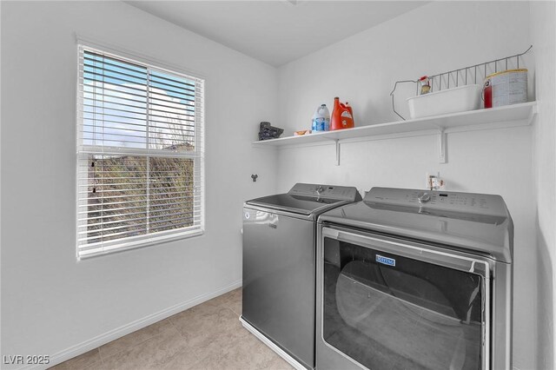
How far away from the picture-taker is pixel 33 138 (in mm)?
1465

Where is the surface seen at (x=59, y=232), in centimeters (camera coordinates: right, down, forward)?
(-141, 31, 157)

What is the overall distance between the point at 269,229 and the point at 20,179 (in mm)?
1537

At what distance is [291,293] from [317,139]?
1.38 metres

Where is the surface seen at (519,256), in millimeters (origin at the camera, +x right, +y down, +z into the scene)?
(1435, 425, 1436)

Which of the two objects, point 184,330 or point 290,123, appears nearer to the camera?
point 184,330

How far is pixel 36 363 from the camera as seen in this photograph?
1.49 metres

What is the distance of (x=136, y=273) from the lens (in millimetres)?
1899

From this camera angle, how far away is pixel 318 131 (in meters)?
2.12

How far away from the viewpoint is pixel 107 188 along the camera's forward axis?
1.76 metres

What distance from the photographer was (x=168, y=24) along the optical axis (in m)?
2.02

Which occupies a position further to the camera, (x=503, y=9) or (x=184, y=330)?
(x=184, y=330)

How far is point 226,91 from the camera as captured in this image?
2426mm

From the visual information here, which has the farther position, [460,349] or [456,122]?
[456,122]

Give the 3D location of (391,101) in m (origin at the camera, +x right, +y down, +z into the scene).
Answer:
(0.92, -0.68, 1.96)

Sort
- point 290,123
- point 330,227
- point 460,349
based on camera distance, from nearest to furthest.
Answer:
point 460,349 < point 330,227 < point 290,123

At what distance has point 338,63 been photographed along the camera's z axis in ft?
7.54

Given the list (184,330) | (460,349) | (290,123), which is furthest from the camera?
(290,123)

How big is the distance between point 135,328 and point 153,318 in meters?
0.14

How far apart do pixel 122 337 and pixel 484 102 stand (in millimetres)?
2953

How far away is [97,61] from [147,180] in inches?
35.3

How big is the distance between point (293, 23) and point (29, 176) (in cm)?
216

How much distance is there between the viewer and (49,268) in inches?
60.2
